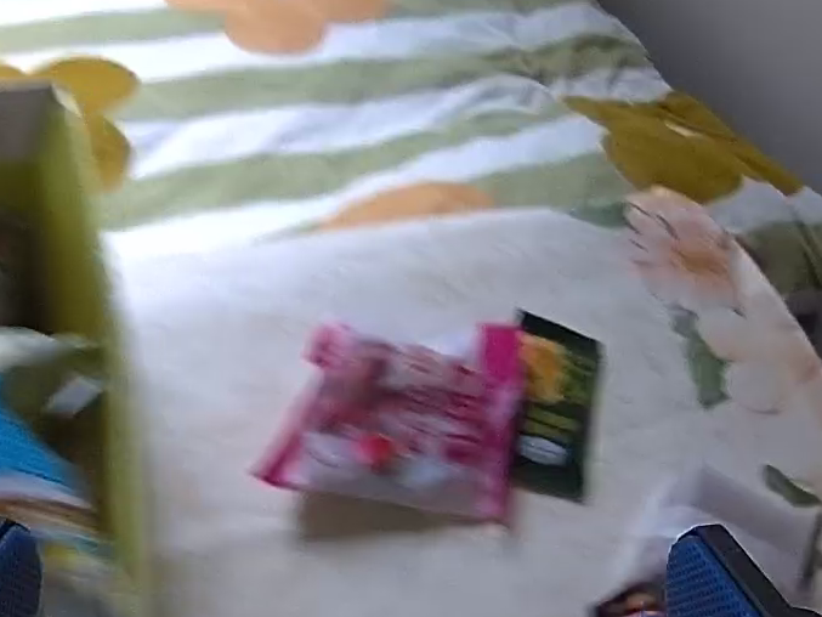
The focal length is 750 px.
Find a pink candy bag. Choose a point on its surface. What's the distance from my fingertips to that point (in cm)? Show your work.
Where the fingertips would meet: at (353, 519), depth ≈ 13.1 cm
Pink candy bag: at (400, 423), depth ≈ 34.9 cm
Forward = object depth - fingertip depth = 34.9 - 13.1 = 21.8 cm
Right of the fingertips ≈ 2.1 cm
Down from the fingertips ≈ 1.2 cm
Total distance = √(forward² + right² + down²) = √(21.8² + 2.1² + 1.2²) = 21.9 cm
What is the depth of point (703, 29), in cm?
99.2
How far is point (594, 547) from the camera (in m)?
0.359
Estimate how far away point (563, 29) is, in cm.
94.5
